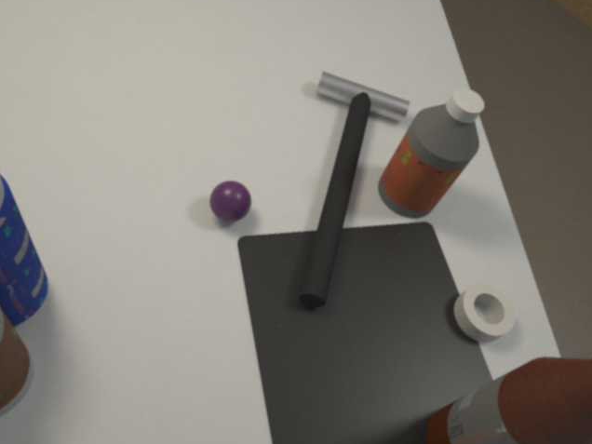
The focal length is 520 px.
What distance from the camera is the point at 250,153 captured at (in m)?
0.561

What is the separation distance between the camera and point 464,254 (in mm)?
549

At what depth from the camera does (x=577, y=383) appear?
292mm

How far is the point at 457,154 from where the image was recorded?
1.557 feet

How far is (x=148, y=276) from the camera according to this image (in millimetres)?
463

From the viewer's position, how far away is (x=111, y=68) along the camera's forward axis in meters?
0.583

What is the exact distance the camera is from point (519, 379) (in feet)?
1.074

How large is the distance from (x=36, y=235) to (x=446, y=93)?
51.3 centimetres

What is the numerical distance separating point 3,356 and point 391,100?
46.7cm

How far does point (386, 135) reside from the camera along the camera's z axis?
0.618m

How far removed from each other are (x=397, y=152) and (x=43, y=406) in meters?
0.380

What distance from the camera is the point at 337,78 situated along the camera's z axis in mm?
612

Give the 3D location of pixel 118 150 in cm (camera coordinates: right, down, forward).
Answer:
(-17.7, -7.2, 52.7)

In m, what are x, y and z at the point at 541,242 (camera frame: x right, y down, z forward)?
(0.756, 0.063, 1.581)

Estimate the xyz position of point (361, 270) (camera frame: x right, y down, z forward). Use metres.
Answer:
(0.065, 0.048, 0.510)
